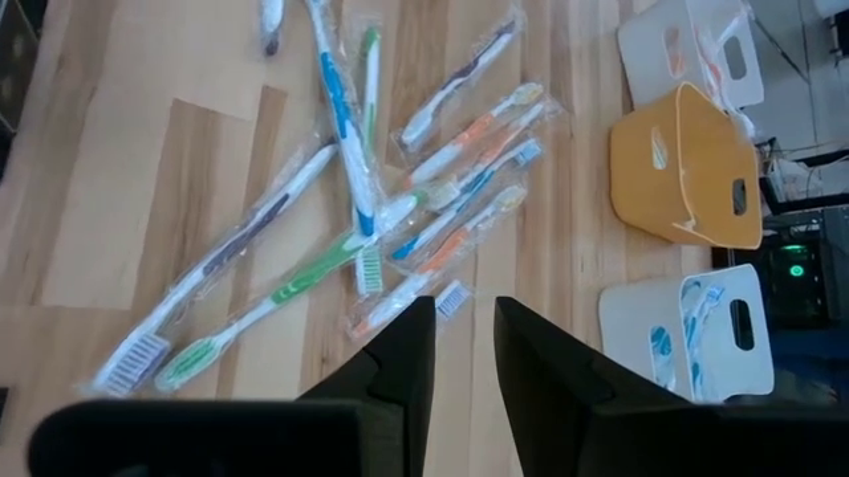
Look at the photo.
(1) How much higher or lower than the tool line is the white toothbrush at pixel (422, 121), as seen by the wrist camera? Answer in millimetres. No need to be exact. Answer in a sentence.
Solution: Move 27 mm up.
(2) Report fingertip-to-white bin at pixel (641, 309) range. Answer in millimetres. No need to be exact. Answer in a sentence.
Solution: The white bin at pixel (641, 309) is 339 mm away.
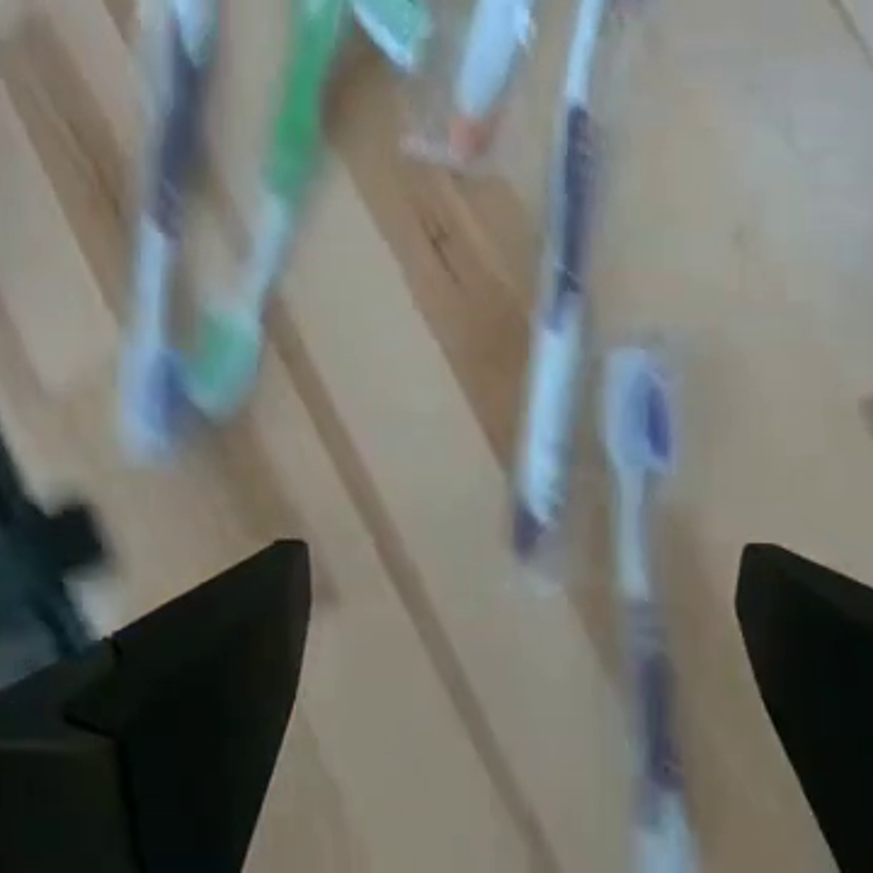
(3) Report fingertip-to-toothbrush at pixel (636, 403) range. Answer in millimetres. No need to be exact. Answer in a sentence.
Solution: The toothbrush at pixel (636, 403) is 110 mm away.
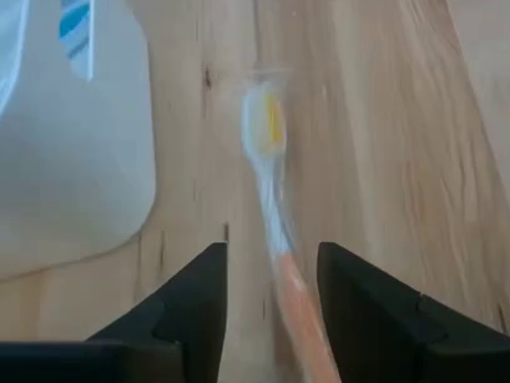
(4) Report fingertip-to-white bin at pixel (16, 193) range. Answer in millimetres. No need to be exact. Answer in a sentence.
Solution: The white bin is 72 mm away.
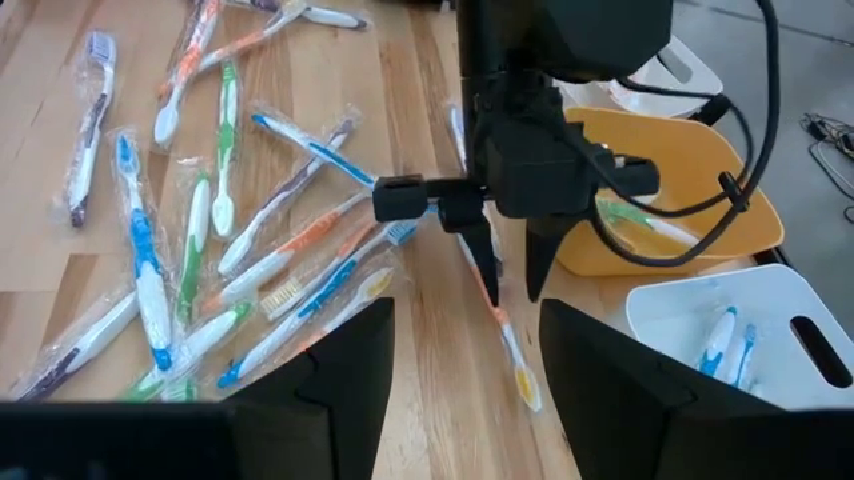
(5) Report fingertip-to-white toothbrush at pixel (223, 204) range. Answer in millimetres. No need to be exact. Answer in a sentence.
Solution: The white toothbrush at pixel (223, 204) is 258 mm away.
